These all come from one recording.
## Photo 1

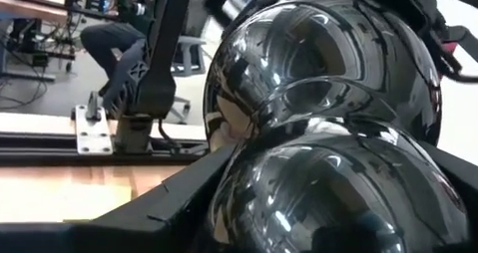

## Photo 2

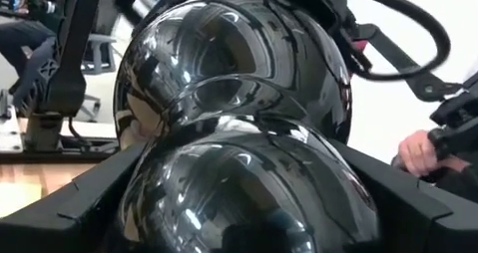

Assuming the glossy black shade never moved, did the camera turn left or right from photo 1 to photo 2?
Right
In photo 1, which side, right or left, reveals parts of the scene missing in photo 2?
Left
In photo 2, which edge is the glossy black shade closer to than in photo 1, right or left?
Left
